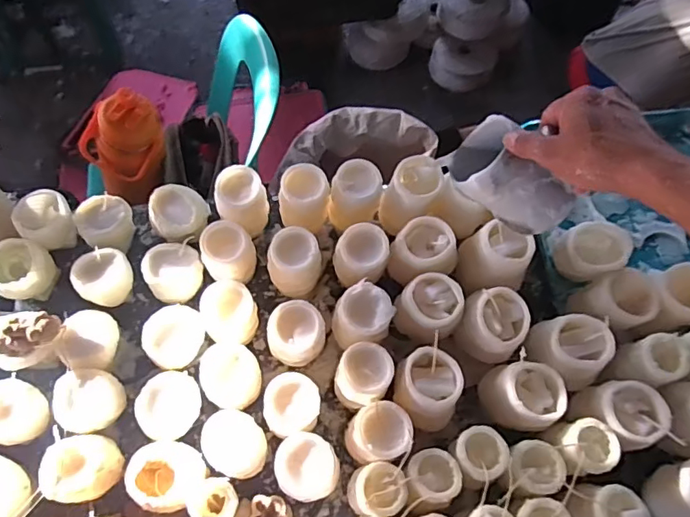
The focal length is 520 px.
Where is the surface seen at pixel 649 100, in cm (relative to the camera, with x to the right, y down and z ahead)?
(73.6, -38.7, 134.5)

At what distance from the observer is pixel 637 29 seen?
1351 millimetres

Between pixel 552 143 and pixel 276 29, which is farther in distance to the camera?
pixel 276 29

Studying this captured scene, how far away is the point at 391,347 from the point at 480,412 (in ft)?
0.427

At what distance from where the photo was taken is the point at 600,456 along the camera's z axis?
555 millimetres

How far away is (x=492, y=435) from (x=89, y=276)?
19.53 inches

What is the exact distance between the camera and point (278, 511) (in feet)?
1.767

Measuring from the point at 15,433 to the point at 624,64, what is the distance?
149.5 cm

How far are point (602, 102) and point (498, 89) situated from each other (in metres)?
1.337

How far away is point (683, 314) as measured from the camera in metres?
0.638

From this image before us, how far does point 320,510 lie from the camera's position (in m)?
0.598

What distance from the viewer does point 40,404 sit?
1.830 ft

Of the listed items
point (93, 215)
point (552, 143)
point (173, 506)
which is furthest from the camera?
point (93, 215)

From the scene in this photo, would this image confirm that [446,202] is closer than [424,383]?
No

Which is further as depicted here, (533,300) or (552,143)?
(533,300)

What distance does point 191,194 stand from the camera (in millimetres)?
673

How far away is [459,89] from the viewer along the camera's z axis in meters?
1.661

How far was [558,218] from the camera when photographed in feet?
1.860

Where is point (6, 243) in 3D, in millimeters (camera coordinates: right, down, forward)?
(-425, -19, 611)

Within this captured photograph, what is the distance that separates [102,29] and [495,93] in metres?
1.275

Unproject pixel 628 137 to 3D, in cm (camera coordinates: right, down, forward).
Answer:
(21.7, -9.3, 42.4)

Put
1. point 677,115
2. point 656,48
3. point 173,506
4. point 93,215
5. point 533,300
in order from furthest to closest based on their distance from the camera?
1. point 656,48
2. point 677,115
3. point 533,300
4. point 93,215
5. point 173,506

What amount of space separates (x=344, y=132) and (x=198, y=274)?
513 millimetres
